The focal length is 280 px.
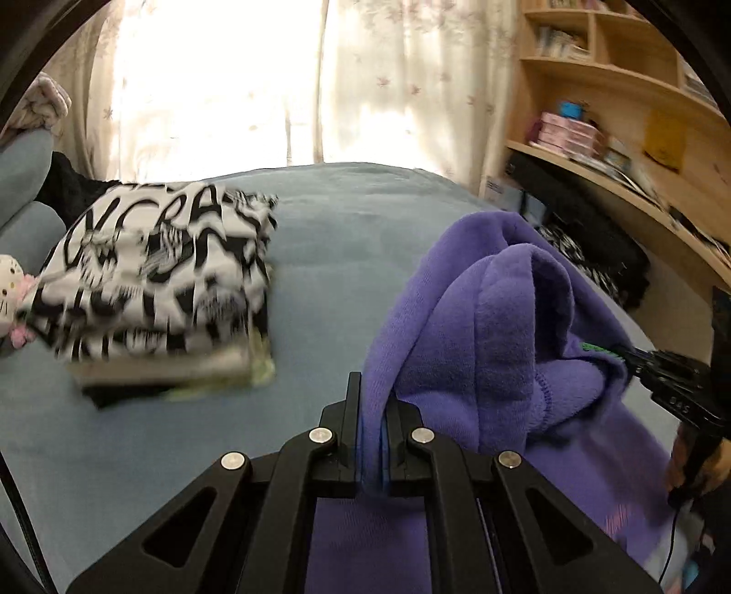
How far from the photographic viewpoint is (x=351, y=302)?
41.1 cm

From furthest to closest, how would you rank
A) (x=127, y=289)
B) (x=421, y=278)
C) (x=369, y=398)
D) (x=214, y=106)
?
(x=214, y=106), (x=127, y=289), (x=421, y=278), (x=369, y=398)

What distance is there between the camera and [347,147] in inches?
41.88

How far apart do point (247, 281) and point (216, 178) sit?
0.97 metres

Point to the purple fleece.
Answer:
[498, 320]

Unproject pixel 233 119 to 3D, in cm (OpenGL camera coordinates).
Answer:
(-52.3, 76.5, -85.1)

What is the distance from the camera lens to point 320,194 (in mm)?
751

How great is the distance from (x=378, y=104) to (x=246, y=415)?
47.79 inches

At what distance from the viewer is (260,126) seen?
0.91 meters

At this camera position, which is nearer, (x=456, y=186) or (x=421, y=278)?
(x=421, y=278)

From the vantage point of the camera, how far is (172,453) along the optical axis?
0.20 metres

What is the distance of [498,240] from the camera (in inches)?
5.95

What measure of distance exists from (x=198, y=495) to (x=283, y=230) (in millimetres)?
568

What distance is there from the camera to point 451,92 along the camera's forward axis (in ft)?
3.01

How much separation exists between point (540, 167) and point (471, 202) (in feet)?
1.47

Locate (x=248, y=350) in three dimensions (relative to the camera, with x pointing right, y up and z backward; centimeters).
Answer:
(-11.5, -4.0, -26.4)

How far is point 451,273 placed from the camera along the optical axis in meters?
0.13

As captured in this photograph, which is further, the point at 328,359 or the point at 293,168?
the point at 293,168
